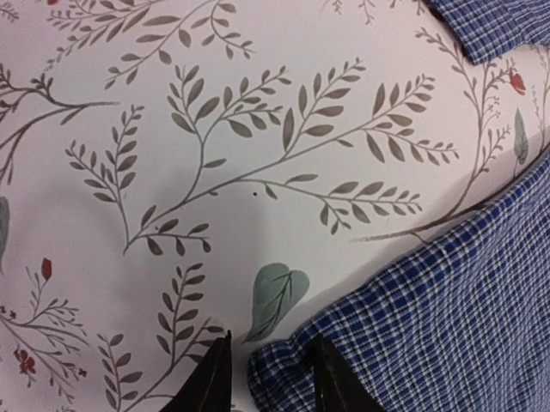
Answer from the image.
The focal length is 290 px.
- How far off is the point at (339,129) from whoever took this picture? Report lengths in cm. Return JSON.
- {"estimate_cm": 10.2}
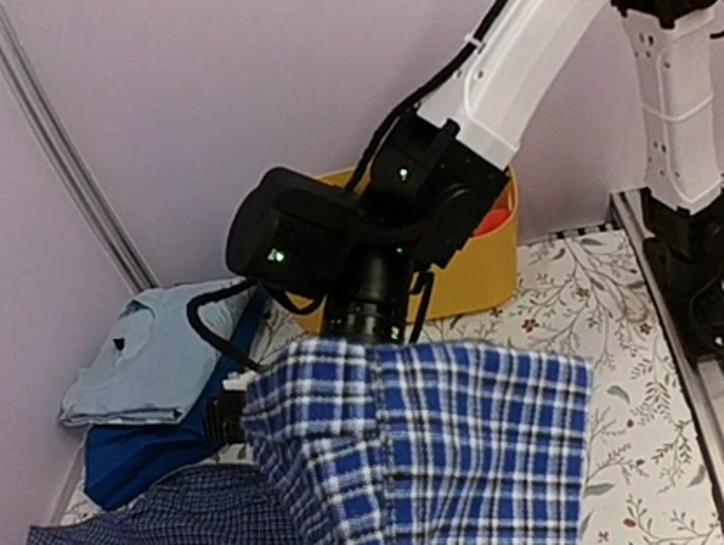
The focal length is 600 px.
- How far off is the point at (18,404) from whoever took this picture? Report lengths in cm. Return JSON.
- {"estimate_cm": 63.5}
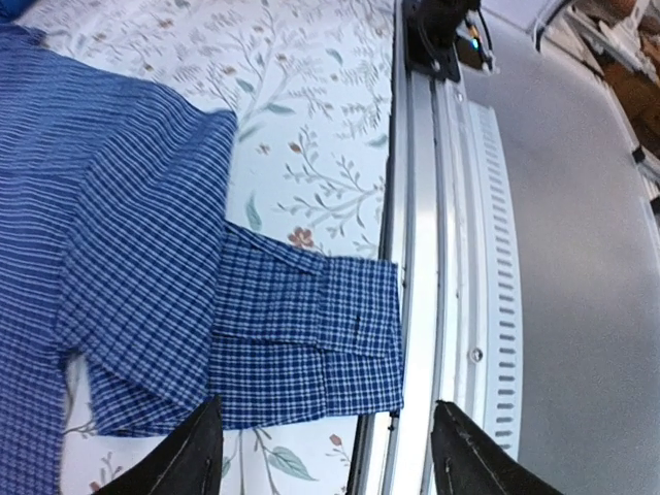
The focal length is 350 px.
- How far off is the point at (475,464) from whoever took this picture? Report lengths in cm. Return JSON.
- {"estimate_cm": 6.2}
